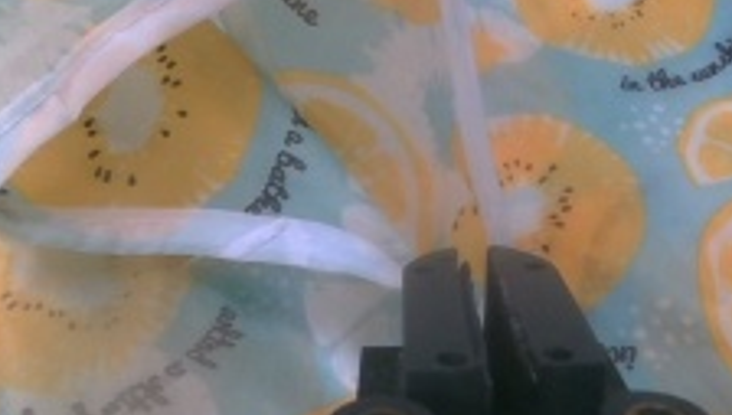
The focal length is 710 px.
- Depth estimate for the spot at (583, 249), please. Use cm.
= 13.2
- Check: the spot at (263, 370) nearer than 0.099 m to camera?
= No
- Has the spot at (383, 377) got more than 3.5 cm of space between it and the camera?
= Yes
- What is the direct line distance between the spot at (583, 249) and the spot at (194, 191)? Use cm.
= 8.1
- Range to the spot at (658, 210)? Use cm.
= 13.1
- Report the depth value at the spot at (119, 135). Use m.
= 0.160
